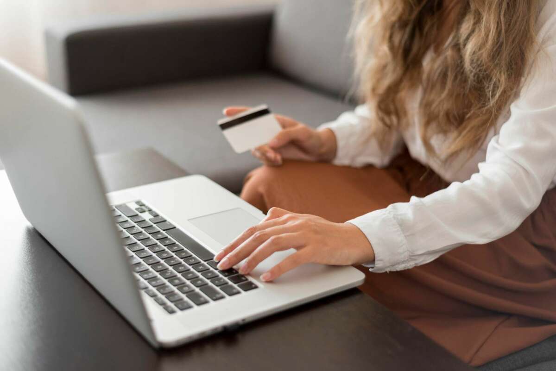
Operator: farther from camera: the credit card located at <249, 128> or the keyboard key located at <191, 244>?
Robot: That's the credit card.
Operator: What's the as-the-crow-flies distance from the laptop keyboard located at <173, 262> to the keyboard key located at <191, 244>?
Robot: I get 0.2 ft.
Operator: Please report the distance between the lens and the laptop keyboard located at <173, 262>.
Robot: The depth is 4.3 ft.
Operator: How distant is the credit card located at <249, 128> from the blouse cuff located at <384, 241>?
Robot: It comes to 1.2 ft.
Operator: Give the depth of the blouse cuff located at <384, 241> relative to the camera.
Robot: Approximately 4.6 ft.
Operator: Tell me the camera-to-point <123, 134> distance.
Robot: About 7.4 ft.
